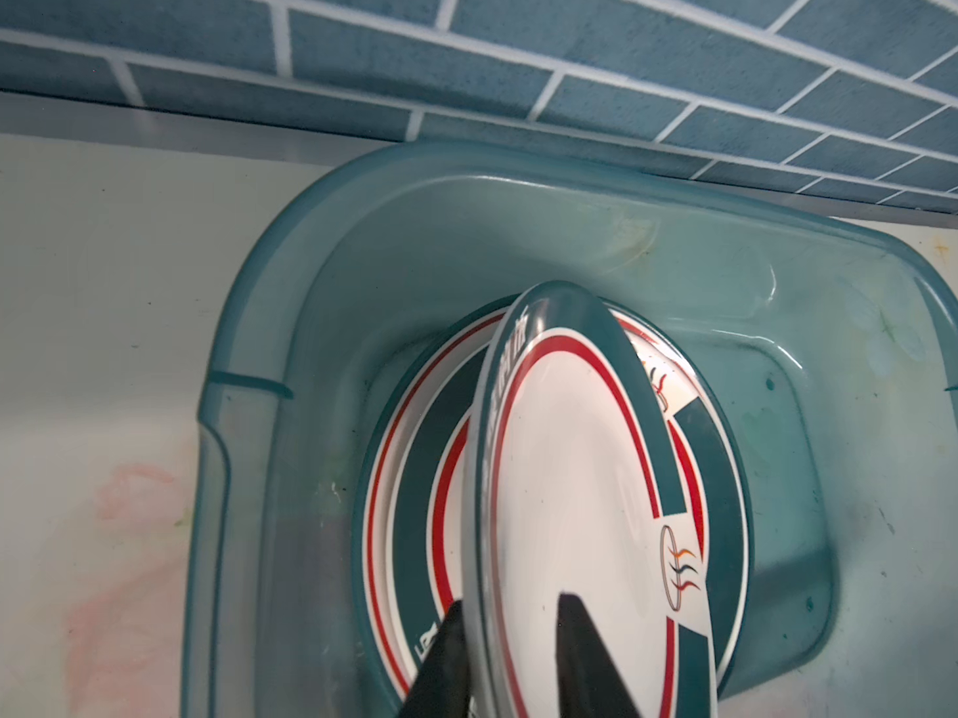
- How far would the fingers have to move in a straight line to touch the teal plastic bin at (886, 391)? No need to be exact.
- about 30 centimetres
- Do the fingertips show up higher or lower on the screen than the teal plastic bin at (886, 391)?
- lower
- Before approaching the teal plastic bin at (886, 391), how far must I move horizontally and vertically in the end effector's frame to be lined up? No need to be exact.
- right by 24 centimetres; down by 6 centimetres
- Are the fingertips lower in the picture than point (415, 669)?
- no
